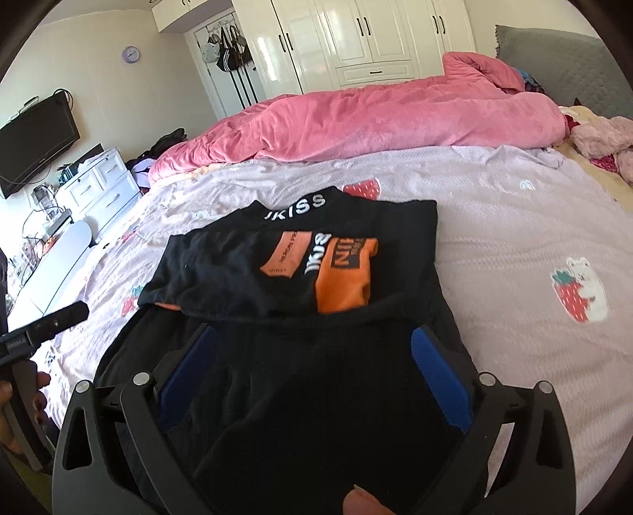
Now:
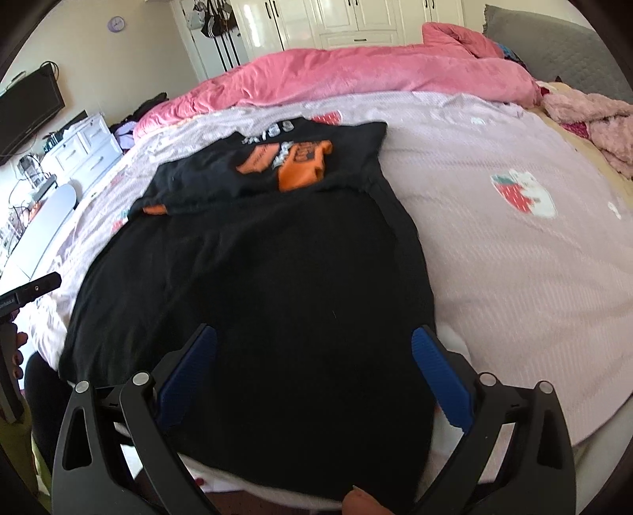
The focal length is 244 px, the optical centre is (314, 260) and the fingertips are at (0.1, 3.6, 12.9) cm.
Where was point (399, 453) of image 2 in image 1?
out of view
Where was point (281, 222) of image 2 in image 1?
[325, 372]
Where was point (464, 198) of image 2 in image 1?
[527, 318]
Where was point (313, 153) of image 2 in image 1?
[357, 257]
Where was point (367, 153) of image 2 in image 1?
[424, 263]
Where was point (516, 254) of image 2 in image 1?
[569, 389]
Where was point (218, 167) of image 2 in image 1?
[238, 262]
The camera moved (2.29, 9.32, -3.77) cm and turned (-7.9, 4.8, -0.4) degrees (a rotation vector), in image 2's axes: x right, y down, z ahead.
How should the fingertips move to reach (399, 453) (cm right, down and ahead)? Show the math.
In image 1: out of view, so can't triangulate
Estimated depth ≈ 9.2 cm
Right of the camera ≈ 4.5 cm
Down from the camera ≈ 10.1 cm
From the fingertips = (right, down, depth) - fingertips = (4.5, 10.1, 9.2) - (0.1, 3.6, 12.9) = (4.4, 6.5, -3.7) cm
Would the fingertips close on that exact spot? no
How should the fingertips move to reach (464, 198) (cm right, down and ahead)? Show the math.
In image 1: (527, 318)
Lens distortion: too large to triangulate
Estimated depth ≈ 20.4 cm
Right of the camera ≈ 15.0 cm
Down from the camera ≈ -6.2 cm
From the fingertips = (right, down, depth) - fingertips = (15.0, -6.2, 20.4) - (0.1, 3.6, 12.9) = (14.9, -9.8, 7.5) cm
Would the fingertips close on that exact spot? no
